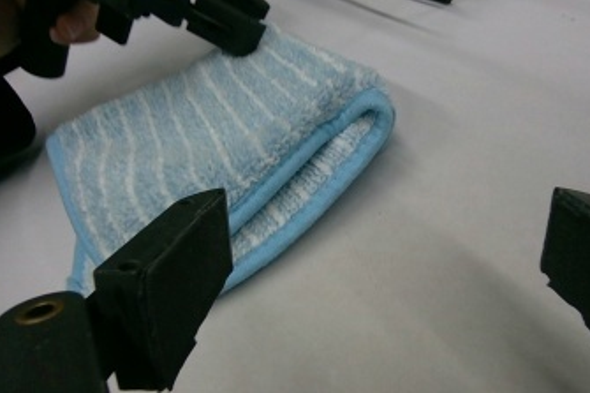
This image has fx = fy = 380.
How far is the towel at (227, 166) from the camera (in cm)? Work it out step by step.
True span ≈ 15.5 cm
Endpoints: (75, 239), (387, 91)
Apparent span = √((387 - 75)² + (239 - 91)²) = 345 px
Distance from the camera = focal length × true span / apparent span = 380 × 15.5 / 345 = 17.1 cm
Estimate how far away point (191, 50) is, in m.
0.292
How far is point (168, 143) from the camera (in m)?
0.199
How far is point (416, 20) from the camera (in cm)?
23.7
